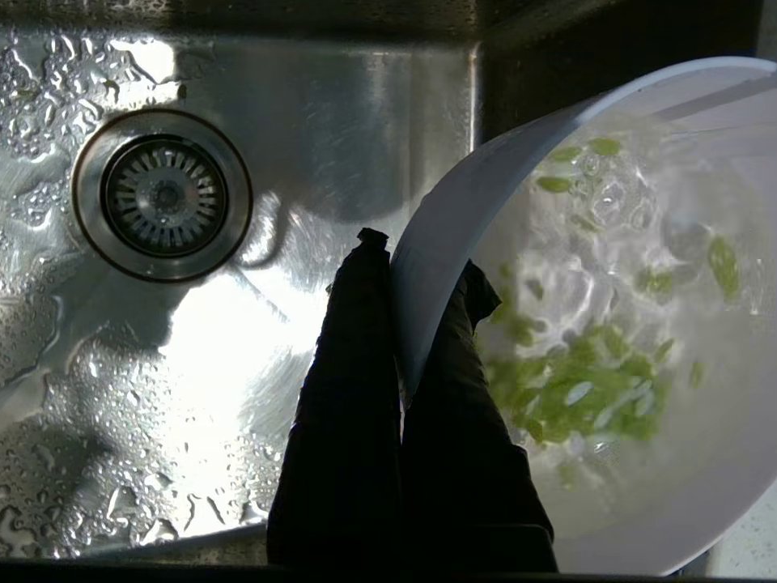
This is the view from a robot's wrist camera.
> Width of the round drain near (160, 183) please.
4.6 in
> What depth does the camera see the round drain near (160, 183) at?
14.3 in
